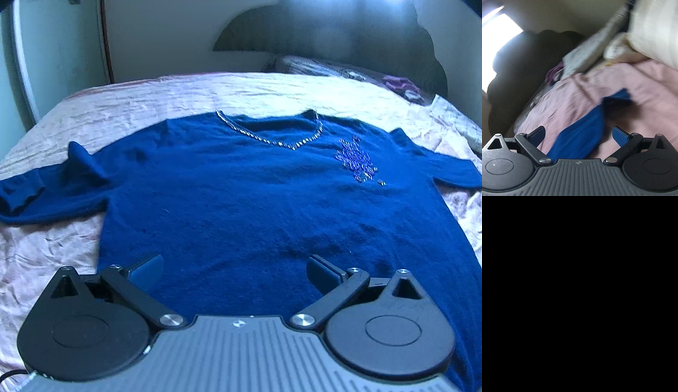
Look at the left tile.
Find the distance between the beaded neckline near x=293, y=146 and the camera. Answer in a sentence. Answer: That's 11.5 inches.
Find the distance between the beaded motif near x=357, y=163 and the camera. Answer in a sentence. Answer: That's 10.7 inches.
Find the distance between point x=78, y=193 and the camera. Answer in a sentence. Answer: That's 8.7 inches.
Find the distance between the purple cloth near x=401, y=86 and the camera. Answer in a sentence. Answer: That's 32.1 inches.
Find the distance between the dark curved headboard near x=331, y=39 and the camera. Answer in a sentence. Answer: That's 43.5 inches.
